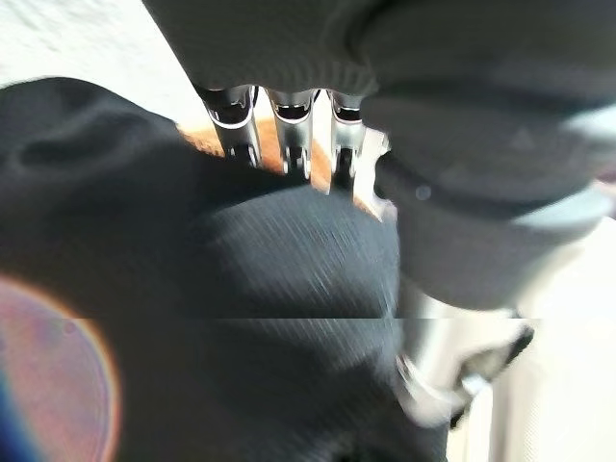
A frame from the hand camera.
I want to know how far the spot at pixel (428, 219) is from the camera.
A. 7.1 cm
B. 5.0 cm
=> A. 7.1 cm
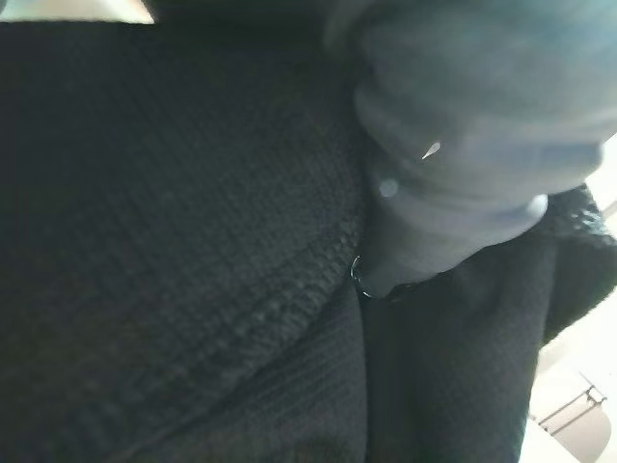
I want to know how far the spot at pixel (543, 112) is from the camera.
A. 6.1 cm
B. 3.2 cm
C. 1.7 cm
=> A. 6.1 cm
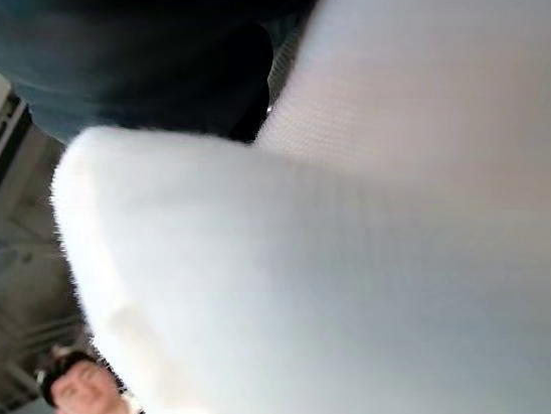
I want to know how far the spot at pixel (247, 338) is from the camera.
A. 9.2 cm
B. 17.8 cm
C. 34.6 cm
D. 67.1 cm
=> A. 9.2 cm
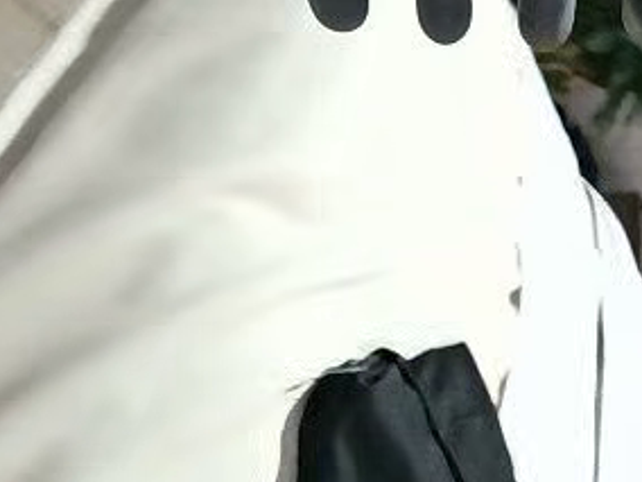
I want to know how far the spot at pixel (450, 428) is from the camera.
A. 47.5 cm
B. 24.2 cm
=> A. 47.5 cm
